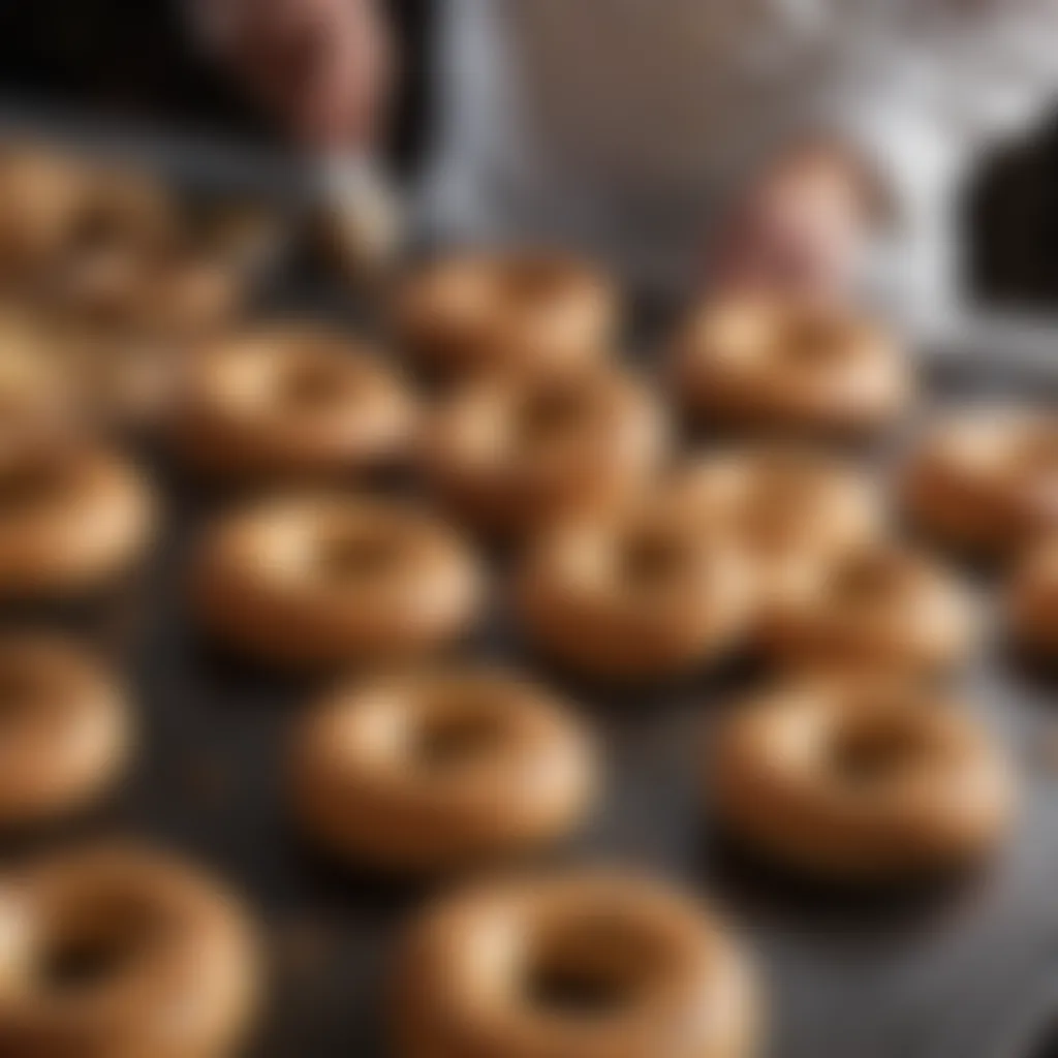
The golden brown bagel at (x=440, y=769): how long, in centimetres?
about 9.8 cm

